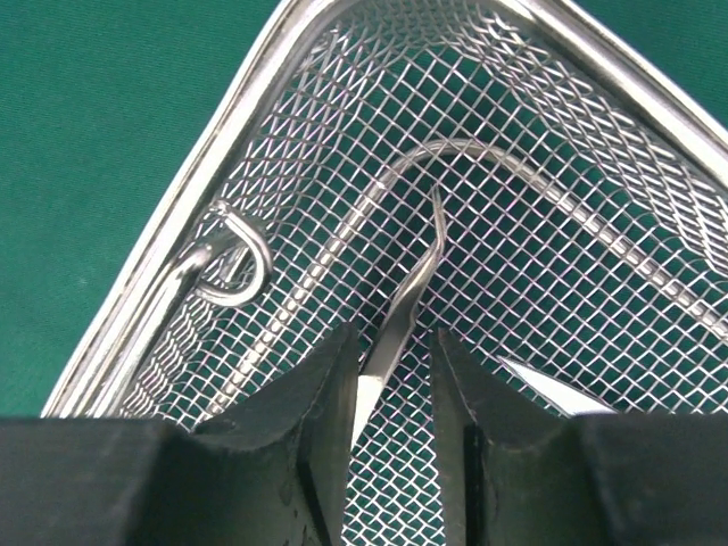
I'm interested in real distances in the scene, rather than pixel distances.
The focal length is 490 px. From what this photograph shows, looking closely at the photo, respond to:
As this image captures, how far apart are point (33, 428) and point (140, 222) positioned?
13.5 cm

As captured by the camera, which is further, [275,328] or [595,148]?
[275,328]

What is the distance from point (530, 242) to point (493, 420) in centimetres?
7.7

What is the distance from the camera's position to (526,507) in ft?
0.150

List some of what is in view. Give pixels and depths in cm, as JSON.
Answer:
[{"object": "slim curved silver forceps", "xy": [416, 278], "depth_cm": 14.4}]

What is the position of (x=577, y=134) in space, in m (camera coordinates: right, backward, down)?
(0.054, -0.119, -0.035)

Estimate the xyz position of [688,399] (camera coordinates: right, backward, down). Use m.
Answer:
(0.100, -0.143, 0.039)

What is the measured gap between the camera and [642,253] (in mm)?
134

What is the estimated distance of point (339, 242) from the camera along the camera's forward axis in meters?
0.148

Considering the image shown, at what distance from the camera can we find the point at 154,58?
14.5 cm

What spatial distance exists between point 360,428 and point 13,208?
0.434 ft

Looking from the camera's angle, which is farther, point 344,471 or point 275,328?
point 275,328

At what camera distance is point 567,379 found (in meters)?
0.148

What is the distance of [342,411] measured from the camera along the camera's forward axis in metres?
0.105

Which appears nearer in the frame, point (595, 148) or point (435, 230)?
point (595, 148)

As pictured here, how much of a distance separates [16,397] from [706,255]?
0.765 ft

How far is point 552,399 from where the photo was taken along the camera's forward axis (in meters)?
0.144

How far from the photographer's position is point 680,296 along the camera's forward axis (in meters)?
0.135
